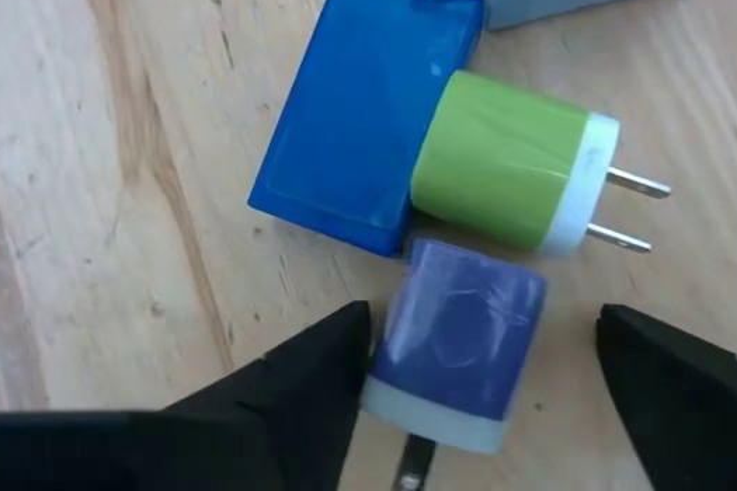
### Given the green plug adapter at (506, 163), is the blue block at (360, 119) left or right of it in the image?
left

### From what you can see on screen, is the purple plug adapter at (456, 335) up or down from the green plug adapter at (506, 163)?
down

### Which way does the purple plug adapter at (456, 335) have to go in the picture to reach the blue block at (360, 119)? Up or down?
up

